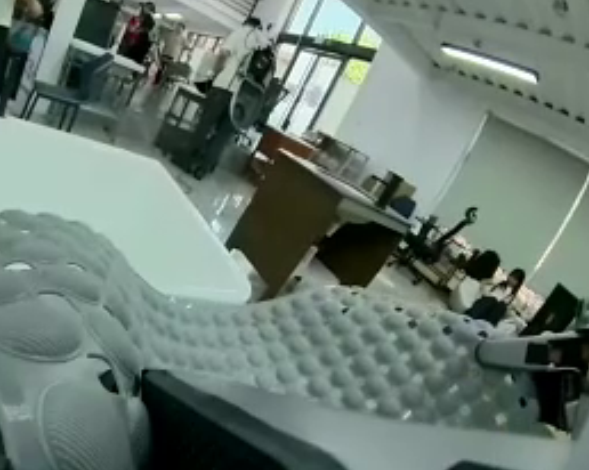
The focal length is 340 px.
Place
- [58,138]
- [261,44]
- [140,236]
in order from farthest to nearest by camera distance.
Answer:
[261,44]
[58,138]
[140,236]

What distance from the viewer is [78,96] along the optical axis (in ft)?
6.44

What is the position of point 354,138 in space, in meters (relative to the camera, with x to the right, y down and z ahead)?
(1.053, -1.574, 5.978)

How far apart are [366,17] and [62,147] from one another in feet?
15.43

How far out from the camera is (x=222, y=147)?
340.7cm

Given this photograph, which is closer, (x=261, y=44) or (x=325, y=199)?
(x=325, y=199)

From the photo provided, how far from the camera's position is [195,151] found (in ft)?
10.74

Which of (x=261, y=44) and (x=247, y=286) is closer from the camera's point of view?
(x=247, y=286)

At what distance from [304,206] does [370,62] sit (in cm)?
514.8

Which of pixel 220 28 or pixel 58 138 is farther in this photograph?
pixel 220 28

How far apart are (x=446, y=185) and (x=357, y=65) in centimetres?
240.2

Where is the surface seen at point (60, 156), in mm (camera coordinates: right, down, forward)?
(-599, -209, 743)

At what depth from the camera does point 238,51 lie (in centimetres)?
280.5

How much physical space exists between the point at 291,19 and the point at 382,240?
16.919 feet

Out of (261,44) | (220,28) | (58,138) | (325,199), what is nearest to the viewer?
(58,138)

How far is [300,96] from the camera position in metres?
5.97

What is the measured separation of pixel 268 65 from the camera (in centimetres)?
294.6

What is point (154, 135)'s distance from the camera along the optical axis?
3633 mm

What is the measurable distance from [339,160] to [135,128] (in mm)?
3310

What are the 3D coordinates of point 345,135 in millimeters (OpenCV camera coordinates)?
(914, -1635, 6031)

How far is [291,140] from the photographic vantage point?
411.2cm

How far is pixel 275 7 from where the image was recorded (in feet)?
17.80

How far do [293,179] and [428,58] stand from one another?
194.02 inches
